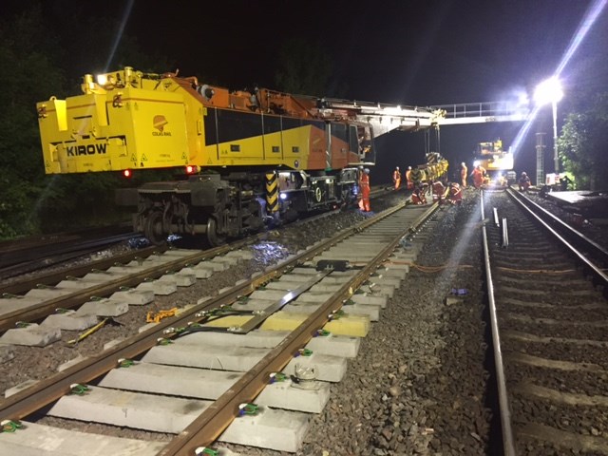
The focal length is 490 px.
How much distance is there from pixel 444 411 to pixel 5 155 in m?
12.9

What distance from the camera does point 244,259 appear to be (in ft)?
29.1

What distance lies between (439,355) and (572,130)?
23147 millimetres

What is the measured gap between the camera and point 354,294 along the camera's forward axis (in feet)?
20.3

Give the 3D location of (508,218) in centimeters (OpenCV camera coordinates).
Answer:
(637, -31, 1514)

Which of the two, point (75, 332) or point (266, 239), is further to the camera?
point (266, 239)

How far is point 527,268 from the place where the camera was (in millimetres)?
8297

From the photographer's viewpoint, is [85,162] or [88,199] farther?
[88,199]

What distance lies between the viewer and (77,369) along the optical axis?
3924mm

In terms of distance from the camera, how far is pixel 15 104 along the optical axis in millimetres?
13016

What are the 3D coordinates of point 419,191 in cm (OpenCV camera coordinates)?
(441, -140, 1861)

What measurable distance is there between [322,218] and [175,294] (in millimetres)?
7874

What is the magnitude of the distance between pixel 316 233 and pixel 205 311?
6.26 metres

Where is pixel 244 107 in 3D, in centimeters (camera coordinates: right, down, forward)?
(-129, -262, 1060)

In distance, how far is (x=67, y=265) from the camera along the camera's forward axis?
8.81m

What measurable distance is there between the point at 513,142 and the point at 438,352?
151 ft

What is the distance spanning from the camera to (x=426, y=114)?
65.3 feet

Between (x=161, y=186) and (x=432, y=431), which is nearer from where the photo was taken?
(x=432, y=431)

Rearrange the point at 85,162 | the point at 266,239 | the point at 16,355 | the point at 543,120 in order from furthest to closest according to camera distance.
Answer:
the point at 543,120, the point at 266,239, the point at 85,162, the point at 16,355

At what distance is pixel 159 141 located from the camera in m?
8.62

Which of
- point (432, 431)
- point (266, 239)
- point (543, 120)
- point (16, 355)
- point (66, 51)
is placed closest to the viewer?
point (432, 431)

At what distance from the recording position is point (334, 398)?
381 centimetres

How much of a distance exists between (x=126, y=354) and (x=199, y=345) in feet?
2.13
